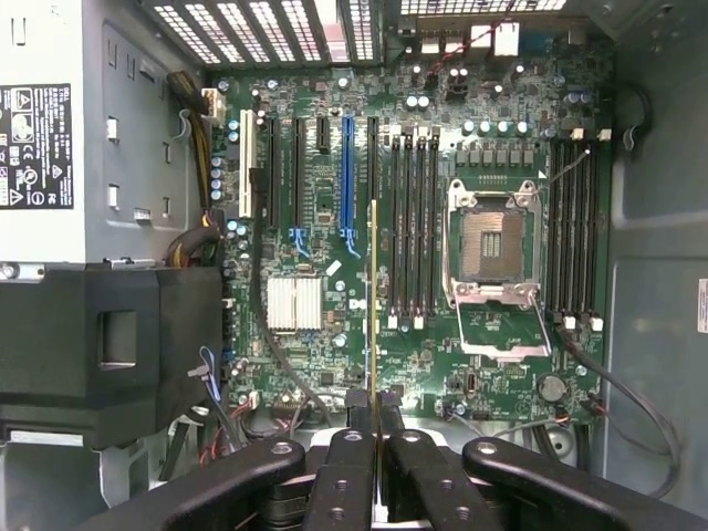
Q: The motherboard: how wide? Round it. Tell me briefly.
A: I'd put it at 0.30m.
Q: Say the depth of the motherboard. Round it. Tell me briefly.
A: About 0.34m.
